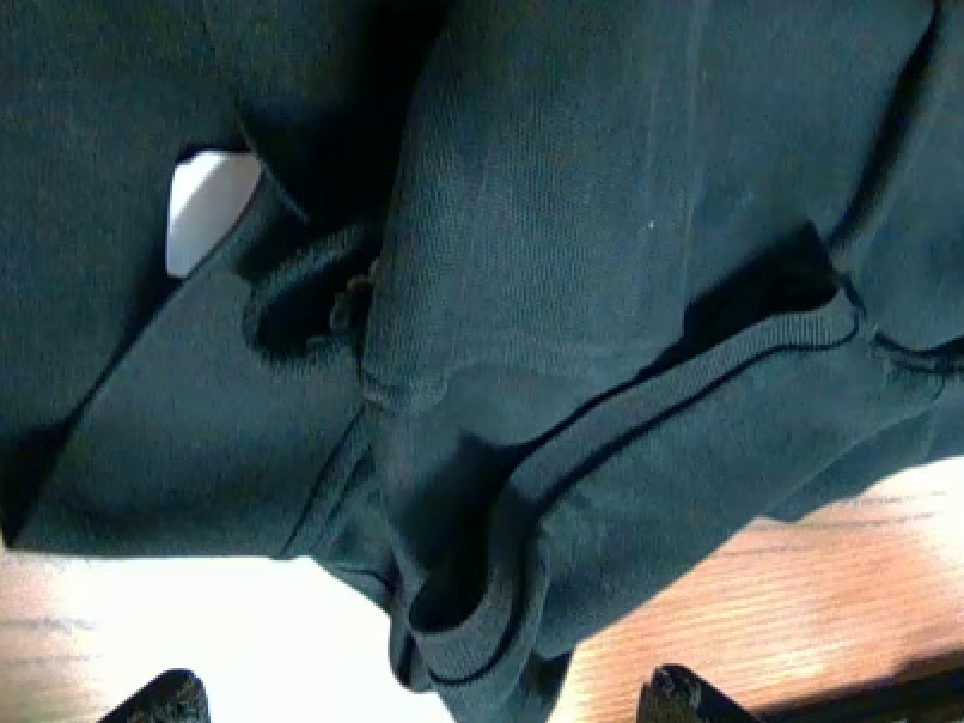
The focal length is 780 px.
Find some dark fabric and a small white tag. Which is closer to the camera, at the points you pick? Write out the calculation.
Dark fabric: at (764, 238), depth ≈ 22.2 cm
Small white tag: at (216, 178), depth ≈ 17.2 cm
Compare the depths: 17.2 < 22.2
Closer: small white tag
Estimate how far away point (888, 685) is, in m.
0.39
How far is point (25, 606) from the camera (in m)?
0.22
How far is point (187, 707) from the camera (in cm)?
8.9
